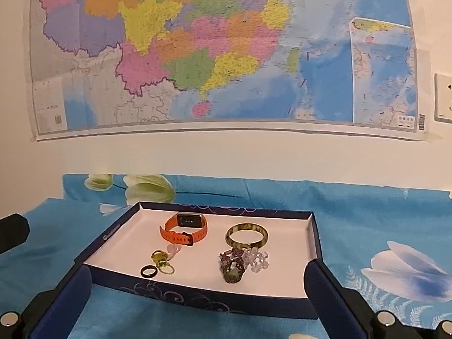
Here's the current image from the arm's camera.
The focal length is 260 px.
Question: How wide does the orange watch measure? No need to be exact. Reply in plain English.
Answer: The true width of the orange watch is 3 inches.

Question: Say the depth of the map. No need to be exact. Reply in plain English.
Answer: The estimated depth of the map from the camera is 16 inches.

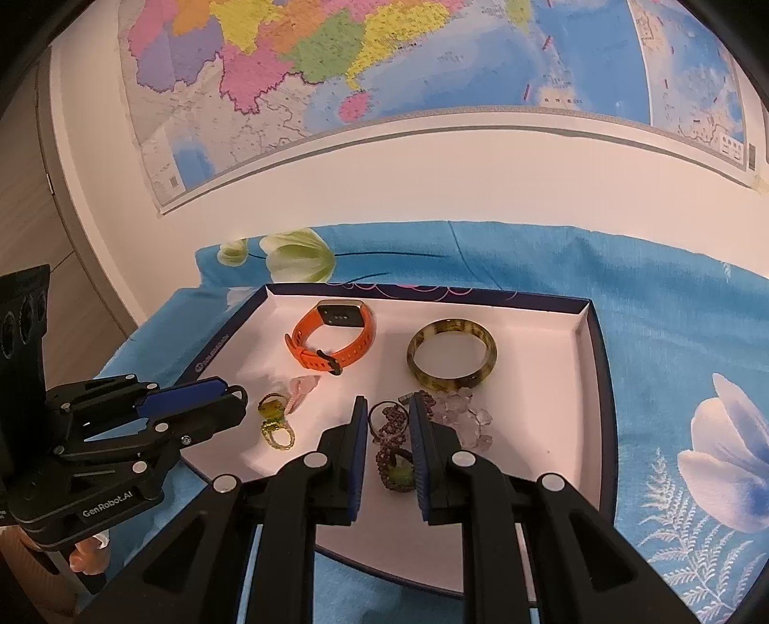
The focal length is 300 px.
Question: Say the depth of the tray. No need to be exact. Reply in plain English.
Answer: The estimated depth of the tray from the camera is 6 inches.

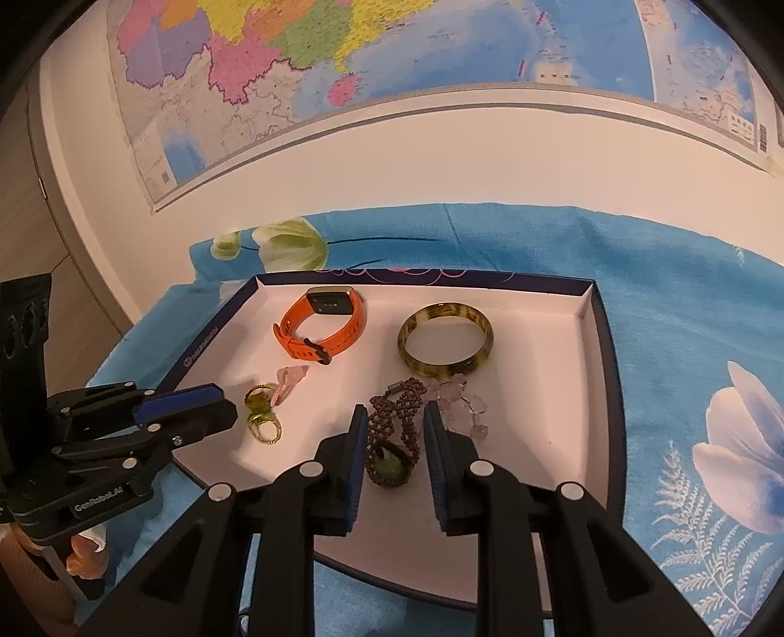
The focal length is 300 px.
Question: Say the depth of the orange watch. No need to be exact. Reply in plain English.
Answer: The estimated depth of the orange watch from the camera is 9 inches.

